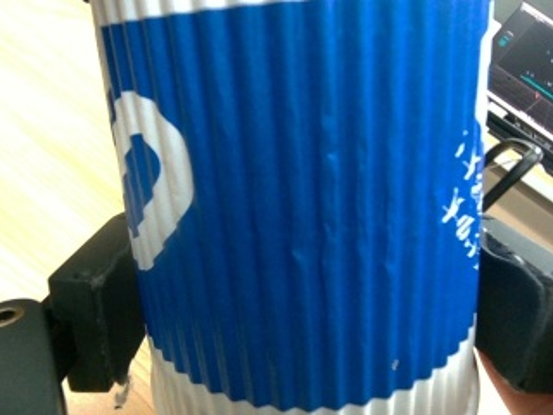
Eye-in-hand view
(1) how far is the point at (x=336, y=123) from the point at (x=63, y=201) in real life
I need it in metres. Tell me briefly.
Solution: 0.170 metres
(2) how far is the point at (x=94, y=47) from the point at (x=462, y=367) in real life
I need it in metres. Tell me briefly.
Solution: 0.378 metres
(3) how far is the point at (x=403, y=253) from the point at (x=94, y=279) in real life
I need it in metres. Tell me briefly.
Solution: 0.050 metres
(4) Give me the depth of the point at (x=94, y=47). I need it in metres. Answer in a sentence.
Solution: That's 0.337 metres.
(5) What depth does the camera see the point at (x=94, y=279) at? I need it in metres. Tell me briefly.
Solution: Looks like 0.063 metres.
(6) Is the point at (x=336, y=123) or the point at (x=63, y=201) the nearer one? Tell me briefly.
Solution: The point at (x=336, y=123), by the look of it.
(7) Estimate the camera's range to the point at (x=462, y=367). I need it in metres. Tell me briefly.
Solution: Roughly 0.065 metres from the viewpoint.
